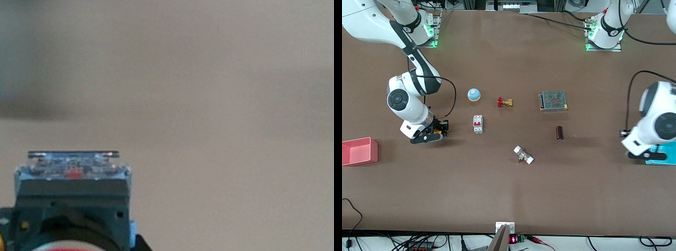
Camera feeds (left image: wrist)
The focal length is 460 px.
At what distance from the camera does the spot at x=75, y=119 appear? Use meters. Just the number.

0.323

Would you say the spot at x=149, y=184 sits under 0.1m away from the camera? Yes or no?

no

